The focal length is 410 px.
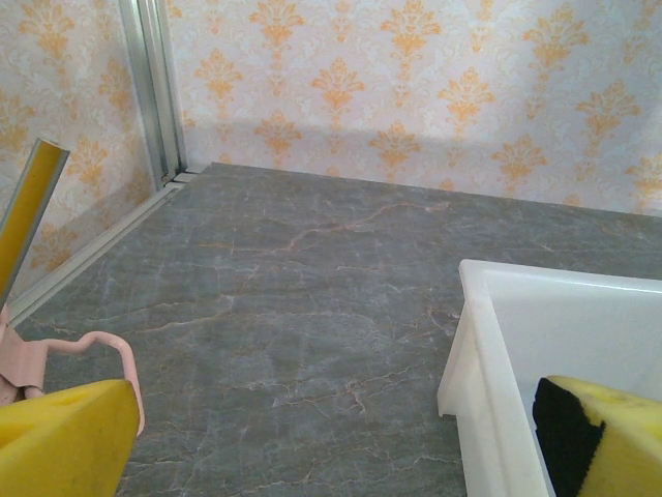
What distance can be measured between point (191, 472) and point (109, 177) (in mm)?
356

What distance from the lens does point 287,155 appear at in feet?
1.684

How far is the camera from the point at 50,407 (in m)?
0.078

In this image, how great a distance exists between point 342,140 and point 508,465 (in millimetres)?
419

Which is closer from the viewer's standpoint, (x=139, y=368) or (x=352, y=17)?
(x=139, y=368)

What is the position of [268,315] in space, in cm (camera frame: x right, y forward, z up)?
(-4.0, 28.2, -4.5)

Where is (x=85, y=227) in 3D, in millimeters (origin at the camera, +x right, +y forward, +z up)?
(-244, 410, 23)

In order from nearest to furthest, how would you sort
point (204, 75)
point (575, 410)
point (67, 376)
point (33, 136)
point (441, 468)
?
point (575, 410) → point (441, 468) → point (67, 376) → point (33, 136) → point (204, 75)

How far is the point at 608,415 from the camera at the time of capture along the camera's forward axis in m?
0.070

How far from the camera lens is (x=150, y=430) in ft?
0.678

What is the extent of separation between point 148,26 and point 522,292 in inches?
18.06

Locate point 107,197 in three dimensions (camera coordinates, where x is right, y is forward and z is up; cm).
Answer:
(-23.8, 44.0, 5.7)

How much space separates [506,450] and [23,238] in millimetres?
148

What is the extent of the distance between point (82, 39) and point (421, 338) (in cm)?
40.1

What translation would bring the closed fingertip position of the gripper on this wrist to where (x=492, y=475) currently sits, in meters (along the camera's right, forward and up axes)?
(0.062, 0.060, -0.052)

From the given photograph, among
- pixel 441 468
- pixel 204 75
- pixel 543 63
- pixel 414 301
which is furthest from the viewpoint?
pixel 204 75

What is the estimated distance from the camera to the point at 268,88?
1.557ft

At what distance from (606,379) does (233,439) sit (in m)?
0.198

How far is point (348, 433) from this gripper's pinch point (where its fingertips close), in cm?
13.1

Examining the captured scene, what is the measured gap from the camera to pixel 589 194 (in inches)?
18.20

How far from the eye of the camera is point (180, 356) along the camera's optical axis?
0.248 metres

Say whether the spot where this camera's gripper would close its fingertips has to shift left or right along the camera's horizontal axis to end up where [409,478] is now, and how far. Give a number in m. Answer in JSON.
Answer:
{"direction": "right", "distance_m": 0.038}

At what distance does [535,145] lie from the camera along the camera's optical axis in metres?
0.448

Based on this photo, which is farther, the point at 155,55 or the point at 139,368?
the point at 155,55

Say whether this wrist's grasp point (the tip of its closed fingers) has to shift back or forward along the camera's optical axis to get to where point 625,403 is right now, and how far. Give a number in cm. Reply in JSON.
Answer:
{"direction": "back", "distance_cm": 1.9}

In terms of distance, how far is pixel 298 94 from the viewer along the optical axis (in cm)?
47.1
